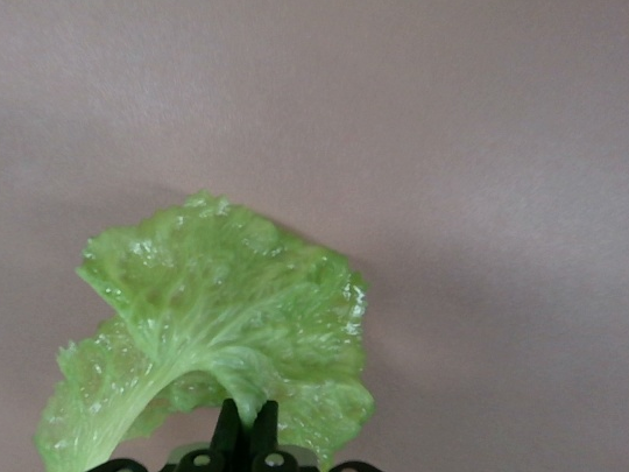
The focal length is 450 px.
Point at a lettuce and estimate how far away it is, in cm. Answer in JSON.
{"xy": [239, 311], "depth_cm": 16.2}
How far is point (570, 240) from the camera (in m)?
0.219
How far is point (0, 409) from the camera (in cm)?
24.0
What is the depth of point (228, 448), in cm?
12.9
